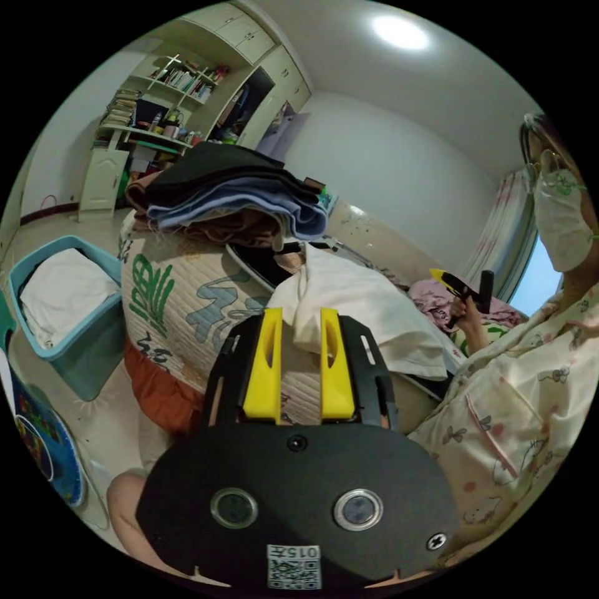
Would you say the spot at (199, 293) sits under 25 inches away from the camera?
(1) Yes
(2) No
1

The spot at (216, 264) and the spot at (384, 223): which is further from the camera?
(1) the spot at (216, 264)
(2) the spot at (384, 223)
2

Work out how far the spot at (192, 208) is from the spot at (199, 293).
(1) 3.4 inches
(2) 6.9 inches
2

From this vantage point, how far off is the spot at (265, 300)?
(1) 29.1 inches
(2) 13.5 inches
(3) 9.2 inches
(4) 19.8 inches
2

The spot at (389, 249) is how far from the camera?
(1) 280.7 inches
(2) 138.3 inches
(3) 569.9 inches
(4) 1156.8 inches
2

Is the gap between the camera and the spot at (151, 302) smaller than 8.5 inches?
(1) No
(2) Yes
1

